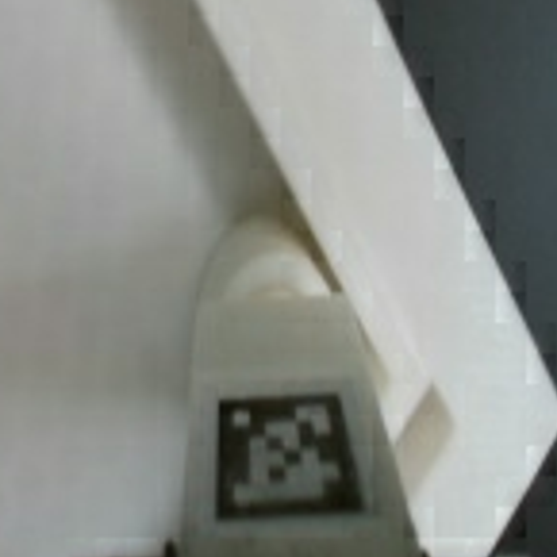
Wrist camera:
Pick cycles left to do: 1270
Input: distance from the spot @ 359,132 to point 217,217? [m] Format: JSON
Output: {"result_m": 0.040}
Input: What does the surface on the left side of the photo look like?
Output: It is a plain, pale, whitish surface with soft shadows.
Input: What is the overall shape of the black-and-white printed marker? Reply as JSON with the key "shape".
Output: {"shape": "square"}
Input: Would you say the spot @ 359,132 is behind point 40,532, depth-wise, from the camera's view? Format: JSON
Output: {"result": false}
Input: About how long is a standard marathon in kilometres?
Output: About 42 kilometres
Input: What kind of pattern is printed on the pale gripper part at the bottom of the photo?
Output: It has a black-and-white pattern of small blocks, like a coded marker.
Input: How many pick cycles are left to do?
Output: There are 1270 pick cycles left to do.
